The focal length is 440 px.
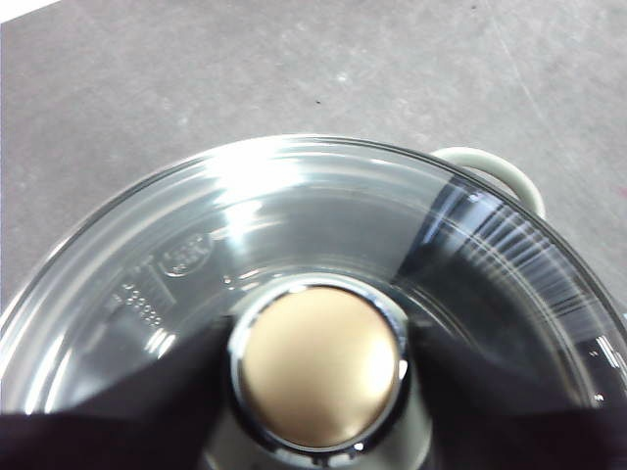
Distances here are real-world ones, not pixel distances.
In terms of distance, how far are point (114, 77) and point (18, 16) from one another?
16.0 cm

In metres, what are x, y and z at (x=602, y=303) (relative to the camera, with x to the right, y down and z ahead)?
(0.105, 0.025, 0.167)

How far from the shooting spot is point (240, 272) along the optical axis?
19.0 centimetres

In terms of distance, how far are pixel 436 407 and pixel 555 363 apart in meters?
0.093

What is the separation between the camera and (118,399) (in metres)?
0.083

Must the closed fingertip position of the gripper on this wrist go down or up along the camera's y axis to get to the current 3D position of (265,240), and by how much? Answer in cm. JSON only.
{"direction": "up", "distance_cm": 2.5}

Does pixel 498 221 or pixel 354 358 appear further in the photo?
pixel 498 221

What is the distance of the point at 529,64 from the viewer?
17.61 inches

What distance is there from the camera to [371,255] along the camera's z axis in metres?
0.195

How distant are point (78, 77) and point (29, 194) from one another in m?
0.135

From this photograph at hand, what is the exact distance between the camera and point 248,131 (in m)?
0.398

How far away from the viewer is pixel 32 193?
0.366 m

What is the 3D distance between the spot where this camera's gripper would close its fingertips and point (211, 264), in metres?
0.071

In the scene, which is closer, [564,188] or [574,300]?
[574,300]

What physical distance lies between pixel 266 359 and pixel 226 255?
0.305ft

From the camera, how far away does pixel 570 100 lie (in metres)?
0.424

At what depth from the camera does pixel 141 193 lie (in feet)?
0.565

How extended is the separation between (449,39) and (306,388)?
458 millimetres

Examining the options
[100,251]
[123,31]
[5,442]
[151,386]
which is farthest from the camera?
[123,31]

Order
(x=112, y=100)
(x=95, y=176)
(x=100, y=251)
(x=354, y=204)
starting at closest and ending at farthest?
(x=100, y=251)
(x=354, y=204)
(x=95, y=176)
(x=112, y=100)

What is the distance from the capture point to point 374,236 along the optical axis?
192 mm

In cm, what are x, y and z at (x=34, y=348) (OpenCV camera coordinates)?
(-10.1, 4.0, 15.8)

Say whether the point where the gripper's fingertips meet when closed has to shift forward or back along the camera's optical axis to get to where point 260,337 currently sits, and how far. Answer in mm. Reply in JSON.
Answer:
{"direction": "back", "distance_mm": 31}

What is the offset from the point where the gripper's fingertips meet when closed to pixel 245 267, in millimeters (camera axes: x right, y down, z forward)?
(-32, -13, 58)

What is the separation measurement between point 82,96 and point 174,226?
31.9 centimetres

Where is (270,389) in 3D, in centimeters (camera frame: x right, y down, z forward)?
(-1.1, 3.4, 9.7)

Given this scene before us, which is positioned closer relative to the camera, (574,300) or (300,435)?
(300,435)
